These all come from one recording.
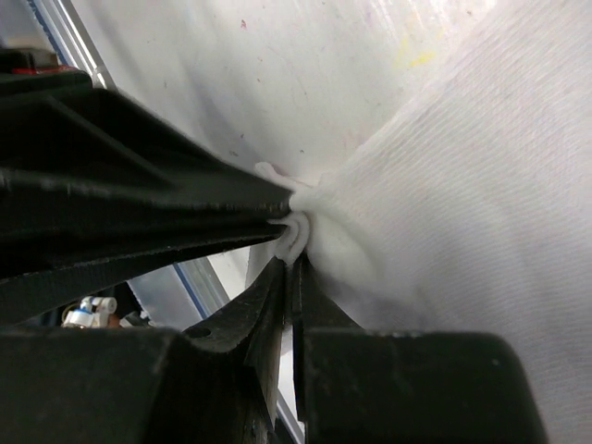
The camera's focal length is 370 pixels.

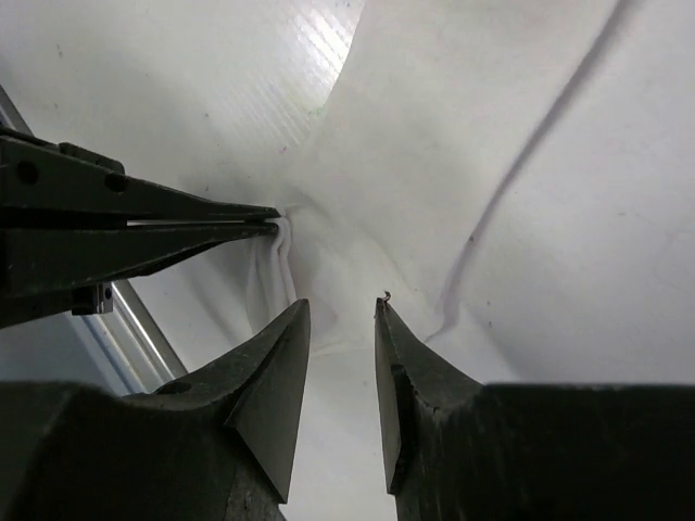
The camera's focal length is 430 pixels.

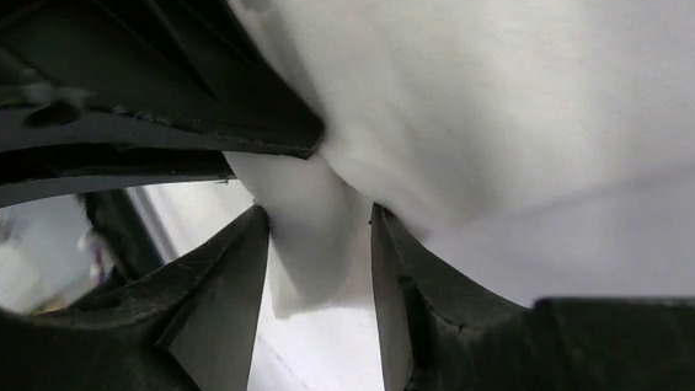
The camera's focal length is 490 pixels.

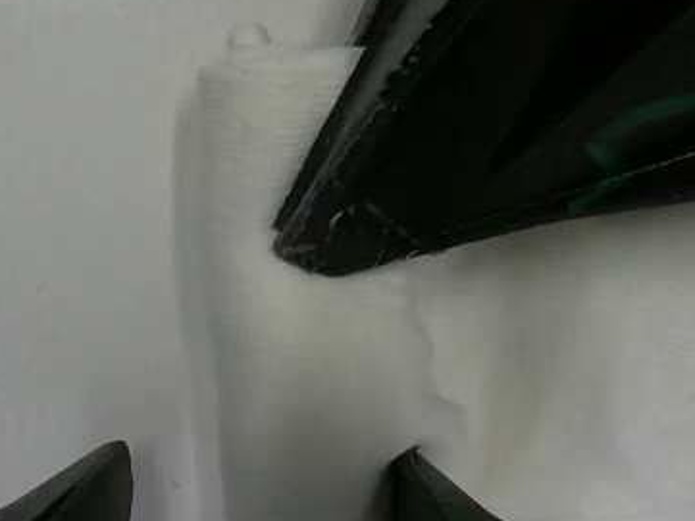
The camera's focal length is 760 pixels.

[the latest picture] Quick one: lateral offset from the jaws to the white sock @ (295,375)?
right 0.8 centimeters
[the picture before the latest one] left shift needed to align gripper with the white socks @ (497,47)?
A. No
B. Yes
A.
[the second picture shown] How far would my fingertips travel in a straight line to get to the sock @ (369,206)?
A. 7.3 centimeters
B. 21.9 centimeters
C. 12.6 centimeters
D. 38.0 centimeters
A.
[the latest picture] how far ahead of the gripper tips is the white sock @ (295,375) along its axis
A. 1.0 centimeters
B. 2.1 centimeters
A.
